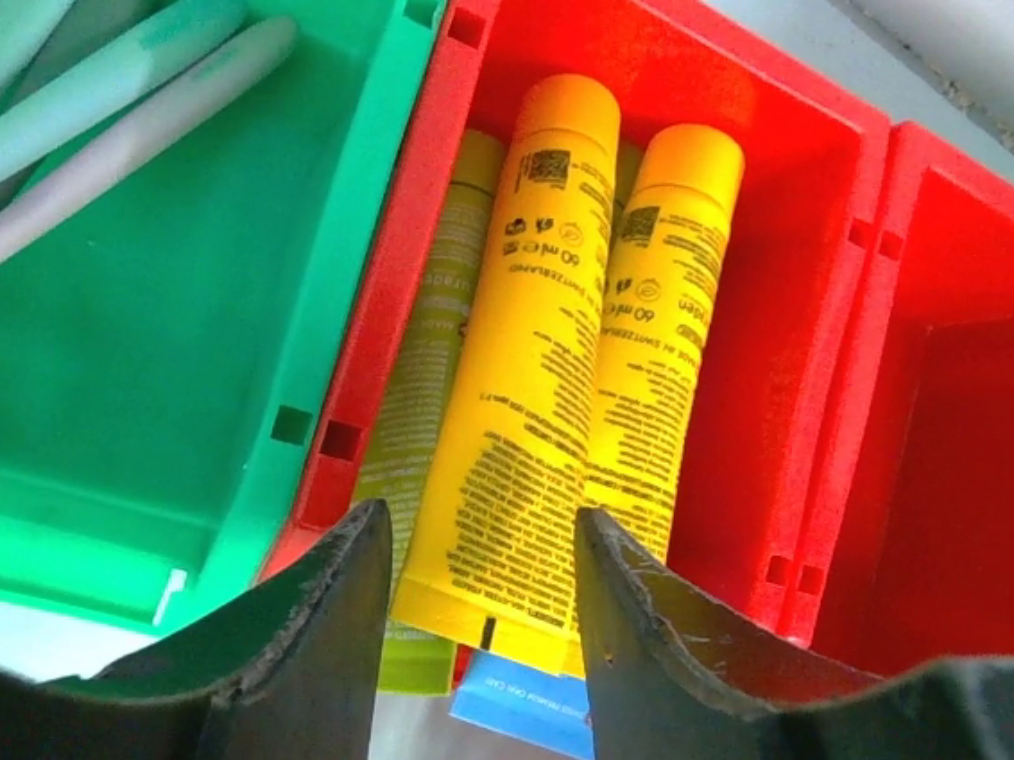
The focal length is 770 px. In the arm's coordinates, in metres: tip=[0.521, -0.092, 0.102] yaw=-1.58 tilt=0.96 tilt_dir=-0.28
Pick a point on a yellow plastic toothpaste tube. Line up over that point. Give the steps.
Yellow plastic toothpaste tube: pixel (486, 581)
Going straight down, the gripper lands at: (462, 525)
Gap right in the picture ≈ 0.004 m
Gap up in the picture ≈ -0.012 m
Picture right, in the arm's axes = (cos(yaw), sin(yaw)) = (cos(-1.58), sin(-1.58)) = (-0.009, -1.000)
Picture up, in the arm's axes = (-sin(yaw), cos(yaw)) = (1.000, -0.009)
Move = gap right × picture right + gap up × picture up = 0.004 × (-0.009, -1.000) + (-0.012) × (1.000, -0.009) = (-0.012, -0.004) m
New position = tip + move = (0.521, -0.092) + (-0.012, -0.004) = (0.509, -0.096) m
Length of the move = √((-0.012)² + (-0.004)²) = 0.013 m
Lined up before the move (within 0.02 m)? 0.013 < 0.02, so yes
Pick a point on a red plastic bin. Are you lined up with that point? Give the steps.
Red plastic bin: pixel (988, 411)
Going straight down, the gripper lands at: (462, 525)
Gap right in the picture ≈ 0.214 m
Gap up in the picture ≈ 0.029 m
Picture right, in the arm's axes = (cos(yaw), sin(yaw)) = (cos(-1.58), sin(-1.58)) = (-0.009, -1.000)
Picture up, in the arm's axes = (-sin(yaw), cos(yaw)) = (1.000, -0.009)
Move = gap right × picture right + gap up × picture up = 0.214 × (-0.009, -1.000) + 0.029 × (1.000, -0.009) = (0.027, -0.214) m
New position = tip + move = (0.521, -0.092) + (0.027, -0.214) = (0.548, -0.306) m
Length of the move = √(0.027² + (-0.214)²) = 0.216 m
Lined up (within 0.02 m)? 0.216 ≥ 0.02, so no
